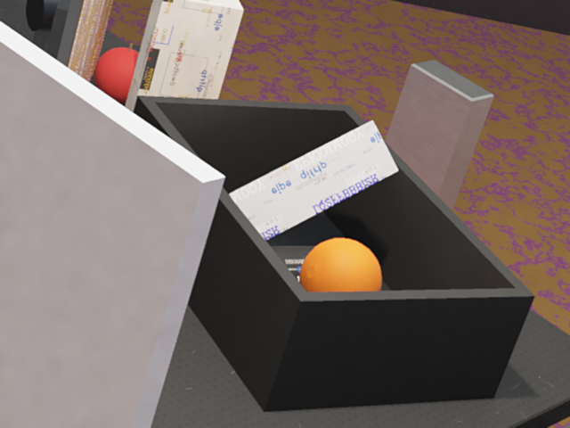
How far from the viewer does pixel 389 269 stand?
184.1 centimetres

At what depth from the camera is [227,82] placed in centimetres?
448.3

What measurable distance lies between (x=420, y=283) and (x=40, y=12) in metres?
0.539

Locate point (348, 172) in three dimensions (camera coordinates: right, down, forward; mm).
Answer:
(63, -41, 1732)

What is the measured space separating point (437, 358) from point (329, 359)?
12.2 centimetres

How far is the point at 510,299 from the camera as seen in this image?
164.3cm

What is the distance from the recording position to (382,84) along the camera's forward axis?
4769 millimetres

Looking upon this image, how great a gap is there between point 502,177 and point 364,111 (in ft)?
1.339

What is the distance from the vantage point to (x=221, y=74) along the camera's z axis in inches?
78.88

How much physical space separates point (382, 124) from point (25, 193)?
339.2cm

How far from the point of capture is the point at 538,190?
4.436m

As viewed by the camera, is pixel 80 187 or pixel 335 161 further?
pixel 335 161

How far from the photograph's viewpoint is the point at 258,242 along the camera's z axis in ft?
5.231

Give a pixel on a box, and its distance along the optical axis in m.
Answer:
[315, 181], 1.721 m

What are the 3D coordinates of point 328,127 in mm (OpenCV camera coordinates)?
(47, -95, 1920)

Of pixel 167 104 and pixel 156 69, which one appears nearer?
pixel 167 104

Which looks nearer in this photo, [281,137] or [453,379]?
[453,379]

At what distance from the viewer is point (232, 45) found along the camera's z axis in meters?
1.988
